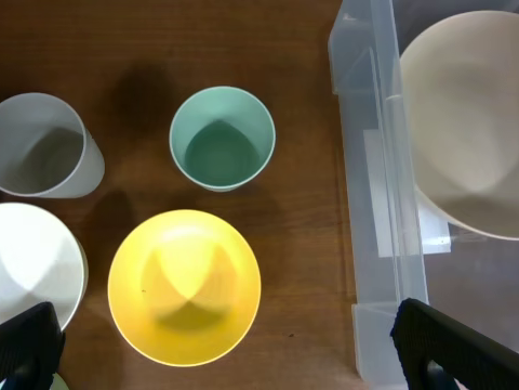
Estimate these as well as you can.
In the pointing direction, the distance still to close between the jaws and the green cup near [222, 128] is 9.9in.
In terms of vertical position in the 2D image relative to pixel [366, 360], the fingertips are further up.
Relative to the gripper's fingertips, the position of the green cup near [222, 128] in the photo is higher.
